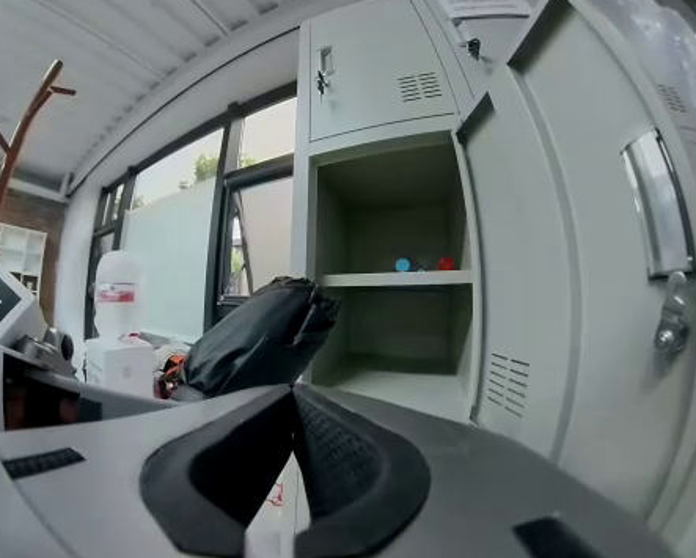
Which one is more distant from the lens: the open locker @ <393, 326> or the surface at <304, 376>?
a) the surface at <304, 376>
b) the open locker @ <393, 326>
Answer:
b
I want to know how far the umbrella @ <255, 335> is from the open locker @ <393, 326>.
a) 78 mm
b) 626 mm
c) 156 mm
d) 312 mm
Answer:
b
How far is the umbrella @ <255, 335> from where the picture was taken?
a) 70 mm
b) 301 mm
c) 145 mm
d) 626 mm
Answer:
c
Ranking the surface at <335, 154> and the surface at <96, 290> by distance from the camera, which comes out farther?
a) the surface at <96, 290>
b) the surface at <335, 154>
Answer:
a
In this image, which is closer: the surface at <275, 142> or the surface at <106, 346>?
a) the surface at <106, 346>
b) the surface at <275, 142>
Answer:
a
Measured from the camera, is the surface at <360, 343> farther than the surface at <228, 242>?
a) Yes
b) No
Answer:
b
